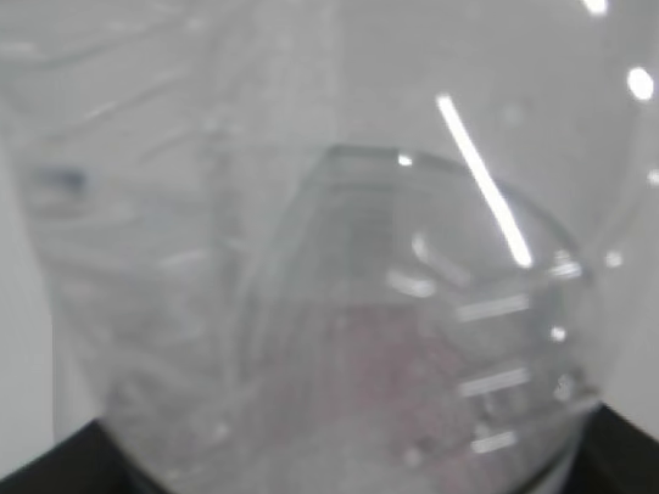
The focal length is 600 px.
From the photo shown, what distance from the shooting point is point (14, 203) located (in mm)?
399

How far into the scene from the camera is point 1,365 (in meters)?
0.392

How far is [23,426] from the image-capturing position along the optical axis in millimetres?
421

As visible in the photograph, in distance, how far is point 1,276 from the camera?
1.274 feet

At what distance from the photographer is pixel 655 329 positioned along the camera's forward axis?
0.301 metres

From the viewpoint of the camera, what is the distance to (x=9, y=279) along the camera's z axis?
15.64 inches

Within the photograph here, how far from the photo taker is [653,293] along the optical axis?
30.5 cm

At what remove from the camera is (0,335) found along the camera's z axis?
1.282 ft

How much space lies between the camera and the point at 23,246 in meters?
0.412
